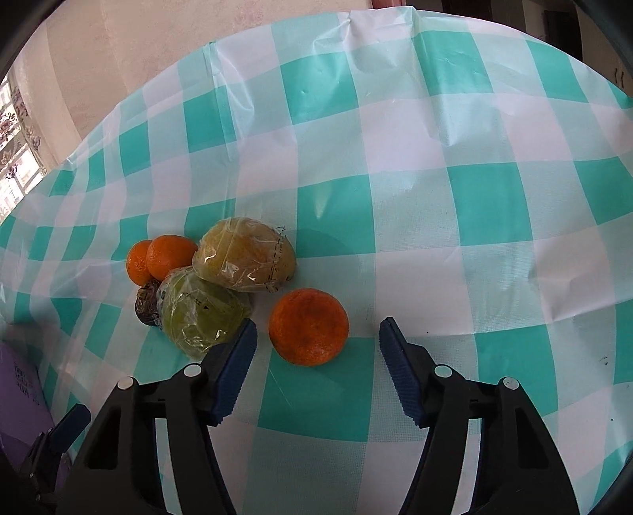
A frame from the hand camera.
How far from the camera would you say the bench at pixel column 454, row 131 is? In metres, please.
In this image, the depth of the bench at pixel column 454, row 131 is roughly 0.136 metres.
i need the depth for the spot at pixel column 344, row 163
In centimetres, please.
The spot at pixel column 344, row 163 appears at a camera distance of 16.6 centimetres.
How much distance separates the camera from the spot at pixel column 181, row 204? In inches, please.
From the lens, the spot at pixel column 181, row 204 is about 8.4 inches away.
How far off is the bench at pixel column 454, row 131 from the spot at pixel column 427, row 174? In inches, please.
The distance of the spot at pixel column 427, row 174 from the bench at pixel column 454, row 131 is about 1.7 inches.
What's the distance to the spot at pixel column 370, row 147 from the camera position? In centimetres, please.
The depth of the spot at pixel column 370, row 147 is 15.8 centimetres.
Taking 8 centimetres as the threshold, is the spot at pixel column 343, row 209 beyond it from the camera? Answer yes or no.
yes
